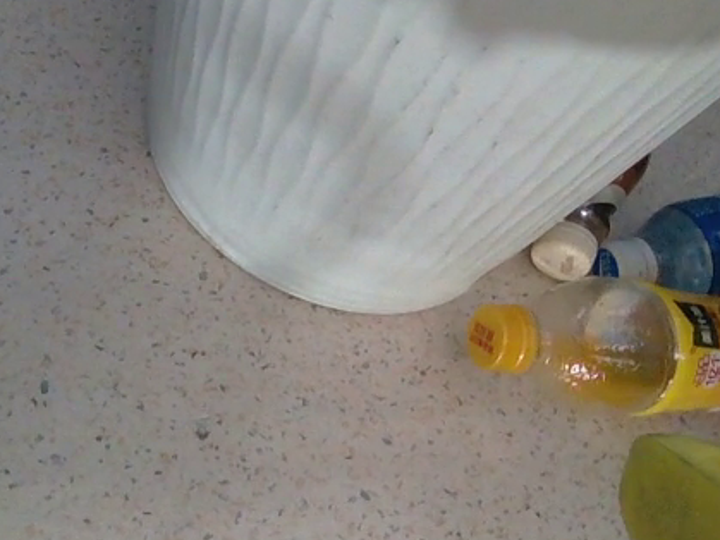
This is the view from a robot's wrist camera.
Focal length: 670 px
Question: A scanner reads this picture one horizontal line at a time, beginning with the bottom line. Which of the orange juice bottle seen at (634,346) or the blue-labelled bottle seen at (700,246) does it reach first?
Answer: The orange juice bottle.

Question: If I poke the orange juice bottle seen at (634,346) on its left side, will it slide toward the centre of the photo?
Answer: No.

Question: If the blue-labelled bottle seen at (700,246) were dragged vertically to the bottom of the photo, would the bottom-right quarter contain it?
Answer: Yes.

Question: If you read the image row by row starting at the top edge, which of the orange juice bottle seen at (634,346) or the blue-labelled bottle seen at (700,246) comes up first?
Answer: The blue-labelled bottle.

